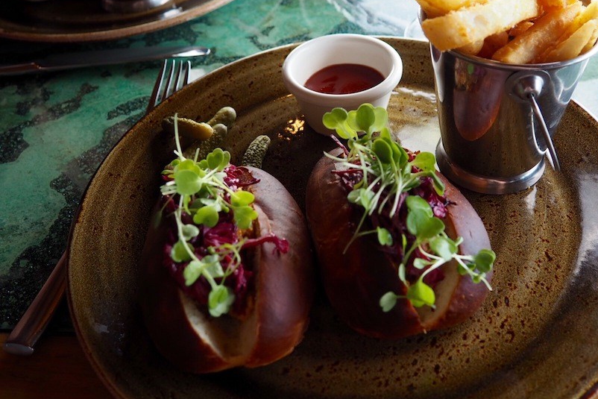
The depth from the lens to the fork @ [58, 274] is 36.5 centimetres.
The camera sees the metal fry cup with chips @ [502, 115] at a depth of 38.7 centimetres.
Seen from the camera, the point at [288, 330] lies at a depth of 32.9 centimetres.
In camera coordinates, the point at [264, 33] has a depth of 54.6 centimetres.
